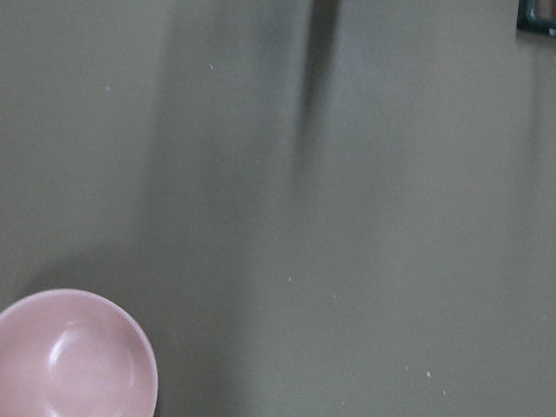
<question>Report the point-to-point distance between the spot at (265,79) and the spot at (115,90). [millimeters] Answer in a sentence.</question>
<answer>The spot at (265,79) and the spot at (115,90) are 130 millimeters apart.</answer>
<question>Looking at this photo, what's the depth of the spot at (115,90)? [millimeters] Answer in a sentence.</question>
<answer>Relative to the camera, the spot at (115,90) sits at a depth of 428 millimeters.</answer>
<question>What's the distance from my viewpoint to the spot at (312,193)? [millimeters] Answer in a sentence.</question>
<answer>Measured from the camera, the spot at (312,193) is 417 millimeters away.</answer>
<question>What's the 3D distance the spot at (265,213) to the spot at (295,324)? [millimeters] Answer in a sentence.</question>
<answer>The actual distance between the spot at (265,213) and the spot at (295,324) is close to 96 millimeters.</answer>
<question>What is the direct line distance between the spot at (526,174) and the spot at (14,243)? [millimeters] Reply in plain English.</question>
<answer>Straight-line distance, the spot at (526,174) to the spot at (14,243): 439 millimeters.</answer>
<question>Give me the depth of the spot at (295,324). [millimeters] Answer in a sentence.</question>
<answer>The distance between the lens and the spot at (295,324) is 401 millimeters.</answer>
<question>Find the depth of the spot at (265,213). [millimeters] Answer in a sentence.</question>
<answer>From the lens, the spot at (265,213) is about 414 millimeters away.</answer>
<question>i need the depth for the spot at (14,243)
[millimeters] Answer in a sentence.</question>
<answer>The camera is separated from the spot at (14,243) by 409 millimeters.</answer>
